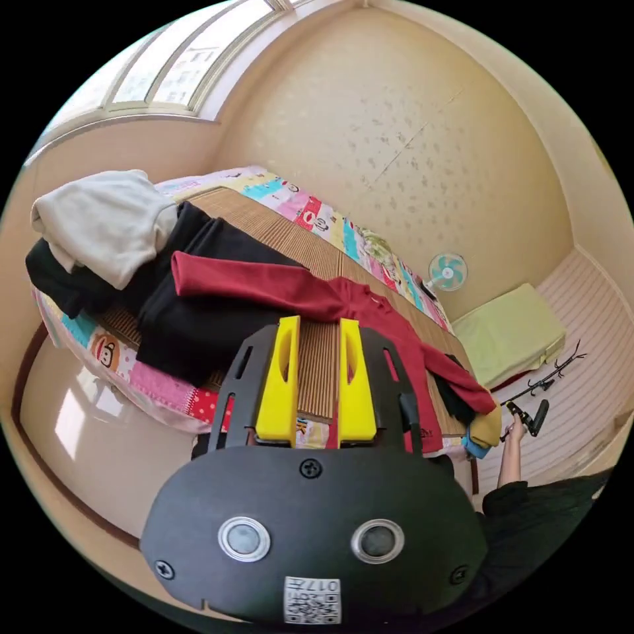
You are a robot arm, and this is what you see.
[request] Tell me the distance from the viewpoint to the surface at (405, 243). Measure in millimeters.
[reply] ~1929 millimeters
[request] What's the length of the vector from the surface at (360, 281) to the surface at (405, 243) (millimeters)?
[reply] ~1360 millimeters
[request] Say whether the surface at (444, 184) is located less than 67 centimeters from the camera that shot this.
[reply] no
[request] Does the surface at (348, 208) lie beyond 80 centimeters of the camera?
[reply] yes
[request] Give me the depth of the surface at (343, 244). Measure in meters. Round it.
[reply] ~1.28 meters
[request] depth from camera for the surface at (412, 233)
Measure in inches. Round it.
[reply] ~72 inches
